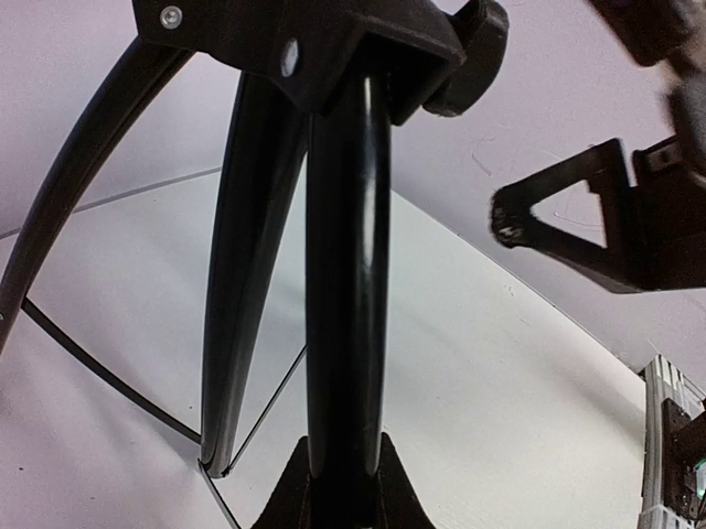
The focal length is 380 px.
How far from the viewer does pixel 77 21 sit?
0.257 metres

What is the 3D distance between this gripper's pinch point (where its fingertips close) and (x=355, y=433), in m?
0.039

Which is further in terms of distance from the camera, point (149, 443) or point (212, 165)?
point (212, 165)

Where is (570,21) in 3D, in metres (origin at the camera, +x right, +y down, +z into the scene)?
(0.334, -0.347, 0.404)

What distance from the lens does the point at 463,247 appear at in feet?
1.887

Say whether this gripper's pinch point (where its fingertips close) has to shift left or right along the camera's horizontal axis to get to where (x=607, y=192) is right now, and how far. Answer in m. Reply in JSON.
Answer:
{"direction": "right", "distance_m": 0.111}

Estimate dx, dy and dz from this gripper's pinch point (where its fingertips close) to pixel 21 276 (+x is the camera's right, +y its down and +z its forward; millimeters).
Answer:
(-121, -46, 13)

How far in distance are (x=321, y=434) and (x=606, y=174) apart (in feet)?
0.485

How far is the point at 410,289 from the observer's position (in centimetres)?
44.9

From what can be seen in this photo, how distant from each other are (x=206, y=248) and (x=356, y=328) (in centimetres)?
36.8

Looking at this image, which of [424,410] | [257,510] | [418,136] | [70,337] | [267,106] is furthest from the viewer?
[418,136]

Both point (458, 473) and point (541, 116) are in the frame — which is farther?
point (541, 116)

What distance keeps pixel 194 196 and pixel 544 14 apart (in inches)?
22.39

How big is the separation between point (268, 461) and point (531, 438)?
10.21 inches

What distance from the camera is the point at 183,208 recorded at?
1.425ft

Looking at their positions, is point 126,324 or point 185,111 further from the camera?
point 185,111

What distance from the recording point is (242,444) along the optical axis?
9.63 inches

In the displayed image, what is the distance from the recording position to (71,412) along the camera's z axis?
0.210 metres

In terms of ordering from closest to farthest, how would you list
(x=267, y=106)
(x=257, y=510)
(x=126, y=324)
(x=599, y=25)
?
(x=267, y=106) → (x=257, y=510) → (x=126, y=324) → (x=599, y=25)

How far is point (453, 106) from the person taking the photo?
7.2cm

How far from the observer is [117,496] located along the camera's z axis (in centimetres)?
18.1

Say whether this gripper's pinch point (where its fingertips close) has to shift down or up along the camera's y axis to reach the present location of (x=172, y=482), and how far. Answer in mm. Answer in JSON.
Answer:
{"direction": "down", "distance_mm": 98}

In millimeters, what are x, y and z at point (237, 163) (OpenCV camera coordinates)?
(-24, -22, 82)

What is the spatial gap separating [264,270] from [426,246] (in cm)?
46.1

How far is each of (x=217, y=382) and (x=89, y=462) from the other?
0.170 m

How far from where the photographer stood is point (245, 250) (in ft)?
0.310

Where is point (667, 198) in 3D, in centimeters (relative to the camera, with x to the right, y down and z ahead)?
(13.9, -2.5, 11.7)
